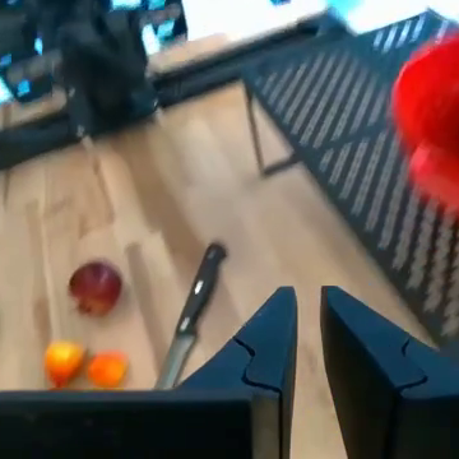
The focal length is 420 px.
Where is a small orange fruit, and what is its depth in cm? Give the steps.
Location: (109, 362)
Edges: (88, 369), (126, 369)
Span in the image = 126 − 88 = 38 px
Real span ≈ 3.1 cm
Depth = focal length × real span / span in the image = 420 × 3.1 / 38 = 34.3 cm
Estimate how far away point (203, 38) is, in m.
0.715
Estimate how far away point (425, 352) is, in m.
0.069
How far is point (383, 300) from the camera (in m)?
0.383
